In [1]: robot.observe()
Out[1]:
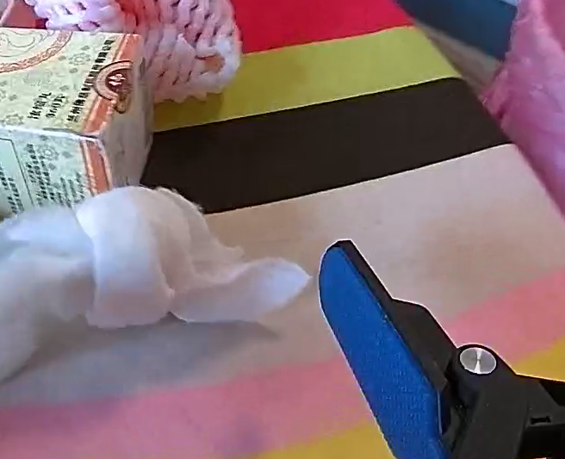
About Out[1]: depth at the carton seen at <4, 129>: 13.4 cm
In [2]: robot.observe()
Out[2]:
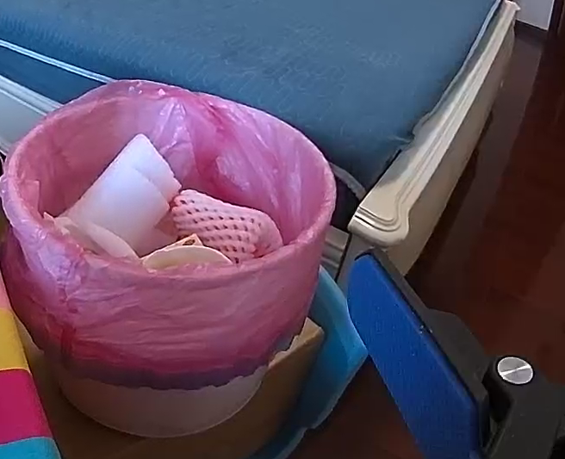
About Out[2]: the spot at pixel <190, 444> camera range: 49.9 cm
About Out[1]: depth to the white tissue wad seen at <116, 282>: 12.7 cm
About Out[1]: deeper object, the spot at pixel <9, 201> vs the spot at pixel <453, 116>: the spot at pixel <453, 116>
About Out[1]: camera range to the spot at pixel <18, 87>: 14.3 cm
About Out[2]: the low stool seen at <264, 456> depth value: 66.3 cm
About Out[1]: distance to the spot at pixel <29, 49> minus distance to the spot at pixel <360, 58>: -9.2 cm
